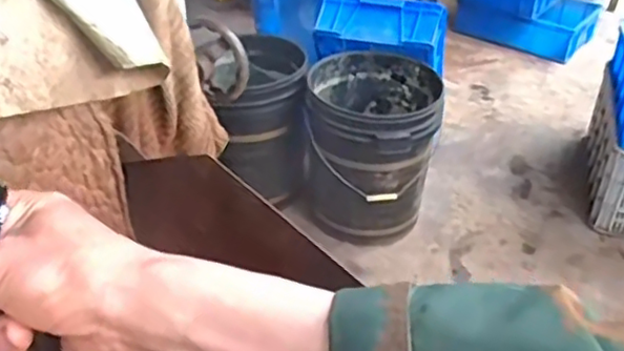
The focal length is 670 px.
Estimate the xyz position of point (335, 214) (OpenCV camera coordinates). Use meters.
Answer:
(0.068, 0.114, 1.923)

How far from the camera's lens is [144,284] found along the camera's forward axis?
281 millimetres

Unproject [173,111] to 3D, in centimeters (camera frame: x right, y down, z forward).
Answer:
(-14.1, -6.5, 67.9)

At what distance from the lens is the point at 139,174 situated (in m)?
0.570

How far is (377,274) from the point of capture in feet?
6.093

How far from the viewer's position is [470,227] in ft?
6.551

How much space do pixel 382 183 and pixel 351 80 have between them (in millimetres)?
377

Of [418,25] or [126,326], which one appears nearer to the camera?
[126,326]

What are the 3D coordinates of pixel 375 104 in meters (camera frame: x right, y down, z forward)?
(0.193, -0.216, 2.027)

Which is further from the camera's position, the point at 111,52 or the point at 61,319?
the point at 111,52

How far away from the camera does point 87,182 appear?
528mm

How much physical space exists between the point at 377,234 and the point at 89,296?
163.6 cm

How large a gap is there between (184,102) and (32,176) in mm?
231

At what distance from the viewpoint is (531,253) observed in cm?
191.7

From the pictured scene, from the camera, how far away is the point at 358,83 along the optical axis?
200.2cm

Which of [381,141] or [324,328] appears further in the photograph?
[381,141]

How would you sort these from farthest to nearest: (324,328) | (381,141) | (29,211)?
(381,141) → (29,211) → (324,328)

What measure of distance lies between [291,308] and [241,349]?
27mm

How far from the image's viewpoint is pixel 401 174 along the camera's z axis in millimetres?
1762

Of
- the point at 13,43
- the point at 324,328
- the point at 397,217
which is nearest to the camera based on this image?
the point at 324,328

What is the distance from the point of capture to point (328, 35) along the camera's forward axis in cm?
196.2

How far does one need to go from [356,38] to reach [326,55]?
104mm

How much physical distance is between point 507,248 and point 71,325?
178.0cm
